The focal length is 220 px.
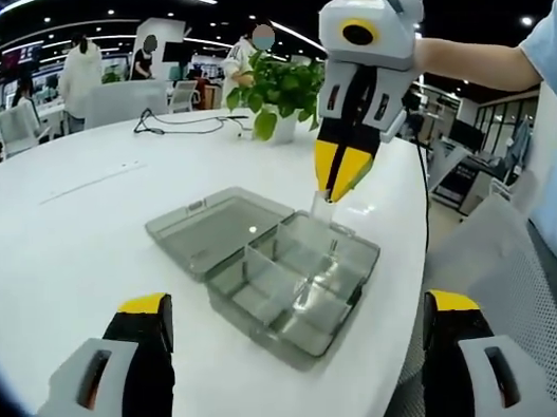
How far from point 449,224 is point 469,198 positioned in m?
0.610

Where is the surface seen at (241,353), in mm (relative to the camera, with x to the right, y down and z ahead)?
(-34, 124, 160)

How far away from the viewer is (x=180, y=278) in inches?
8.57

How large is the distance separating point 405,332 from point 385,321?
0.028 metres

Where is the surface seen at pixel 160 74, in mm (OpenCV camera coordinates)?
(-2265, -2433, 3162)

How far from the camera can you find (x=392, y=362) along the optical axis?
0.508 ft

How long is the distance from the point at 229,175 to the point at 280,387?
0.394 metres

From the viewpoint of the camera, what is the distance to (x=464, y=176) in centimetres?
202.9

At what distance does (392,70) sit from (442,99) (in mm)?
5864

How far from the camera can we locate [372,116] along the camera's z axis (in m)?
0.153

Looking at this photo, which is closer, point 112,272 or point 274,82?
point 112,272

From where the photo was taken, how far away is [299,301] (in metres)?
0.217

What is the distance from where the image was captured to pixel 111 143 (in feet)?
1.780

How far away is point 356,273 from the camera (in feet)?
0.846

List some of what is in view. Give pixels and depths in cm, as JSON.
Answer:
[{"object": "box", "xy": [275, 310], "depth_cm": 20.4}]

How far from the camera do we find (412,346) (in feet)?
0.595

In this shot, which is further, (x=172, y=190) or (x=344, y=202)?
(x=344, y=202)

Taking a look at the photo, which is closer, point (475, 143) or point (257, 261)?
point (257, 261)
